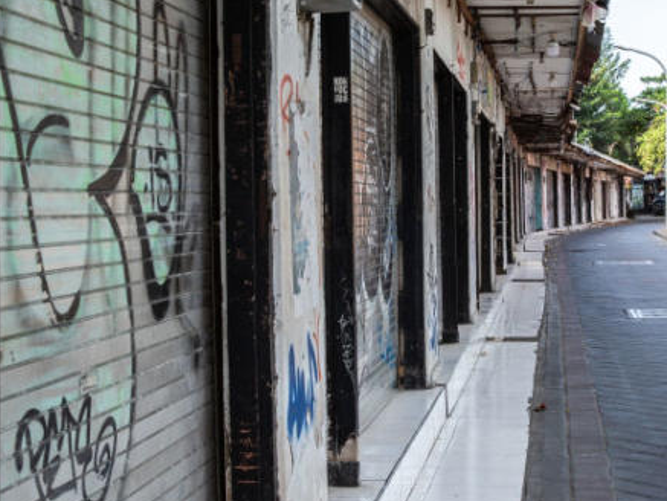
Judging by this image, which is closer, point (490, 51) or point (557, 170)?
point (490, 51)

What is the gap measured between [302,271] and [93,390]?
1.32m

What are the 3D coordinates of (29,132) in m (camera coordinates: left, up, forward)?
(0.62, 0.25, 2.27)

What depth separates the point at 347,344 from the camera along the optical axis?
5.27 meters

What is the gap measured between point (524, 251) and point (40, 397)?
25895mm

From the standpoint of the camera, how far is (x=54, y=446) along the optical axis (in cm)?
239

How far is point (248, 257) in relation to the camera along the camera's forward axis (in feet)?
11.0

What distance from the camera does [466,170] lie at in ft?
37.3

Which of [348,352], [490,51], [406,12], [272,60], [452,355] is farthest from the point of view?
[490,51]

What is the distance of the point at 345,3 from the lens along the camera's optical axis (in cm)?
380

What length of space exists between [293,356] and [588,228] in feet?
176

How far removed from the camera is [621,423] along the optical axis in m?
7.30

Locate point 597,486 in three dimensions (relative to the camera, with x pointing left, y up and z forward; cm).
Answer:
(-139, -124, 564)

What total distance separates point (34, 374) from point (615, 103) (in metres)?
72.7

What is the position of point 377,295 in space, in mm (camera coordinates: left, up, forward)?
(-287, -287, 6904)

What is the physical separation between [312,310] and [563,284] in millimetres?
15529

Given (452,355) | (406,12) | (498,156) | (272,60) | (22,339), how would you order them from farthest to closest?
(498,156) > (452,355) > (406,12) > (272,60) > (22,339)

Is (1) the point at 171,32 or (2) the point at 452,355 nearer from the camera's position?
(1) the point at 171,32

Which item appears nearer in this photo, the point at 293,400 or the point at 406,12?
the point at 293,400

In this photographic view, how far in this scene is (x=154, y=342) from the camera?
2.98 metres

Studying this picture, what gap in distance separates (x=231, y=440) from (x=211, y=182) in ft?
2.64

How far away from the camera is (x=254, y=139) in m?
3.35

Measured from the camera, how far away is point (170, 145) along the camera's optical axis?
3.09 m
